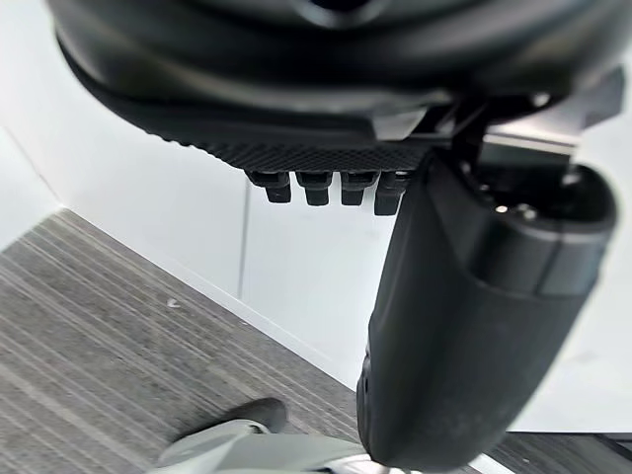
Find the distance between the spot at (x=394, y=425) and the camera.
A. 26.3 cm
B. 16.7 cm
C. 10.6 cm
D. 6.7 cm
D

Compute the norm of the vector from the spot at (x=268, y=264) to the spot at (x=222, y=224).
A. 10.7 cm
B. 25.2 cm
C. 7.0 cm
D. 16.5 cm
C

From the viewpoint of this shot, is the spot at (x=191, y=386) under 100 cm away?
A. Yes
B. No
A

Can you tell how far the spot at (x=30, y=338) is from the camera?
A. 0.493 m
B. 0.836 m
A

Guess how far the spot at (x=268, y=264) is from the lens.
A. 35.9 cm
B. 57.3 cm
A

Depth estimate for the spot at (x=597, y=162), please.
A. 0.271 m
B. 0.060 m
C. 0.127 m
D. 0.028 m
C

